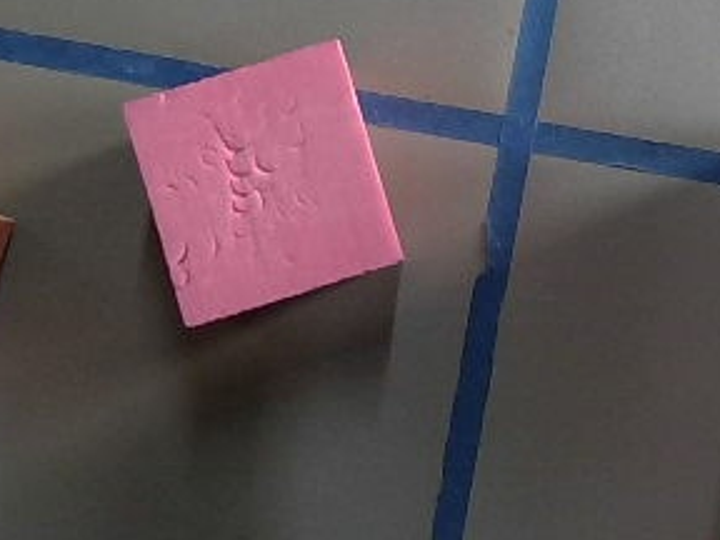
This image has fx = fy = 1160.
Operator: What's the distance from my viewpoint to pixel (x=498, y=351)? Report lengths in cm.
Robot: Roughly 35.7 centimeters from the viewpoint.
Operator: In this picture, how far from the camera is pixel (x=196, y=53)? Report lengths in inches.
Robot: Approximately 14.1 inches.
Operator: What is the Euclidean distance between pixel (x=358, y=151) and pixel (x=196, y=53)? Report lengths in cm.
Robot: Best guess: 8.6 centimeters.
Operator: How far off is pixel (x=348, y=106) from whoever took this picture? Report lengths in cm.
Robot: 30.0 centimeters, roughly.
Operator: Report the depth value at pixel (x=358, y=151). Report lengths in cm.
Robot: That's 30.0 centimeters.
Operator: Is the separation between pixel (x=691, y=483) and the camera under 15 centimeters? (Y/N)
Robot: N
